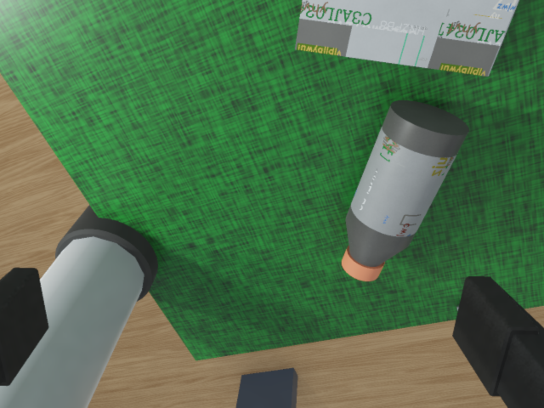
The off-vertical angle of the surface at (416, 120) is 0°.
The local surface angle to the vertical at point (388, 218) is 79°.
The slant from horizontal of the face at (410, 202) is 10°.
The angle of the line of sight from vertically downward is 33°.
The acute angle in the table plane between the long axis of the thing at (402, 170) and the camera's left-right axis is 77°.
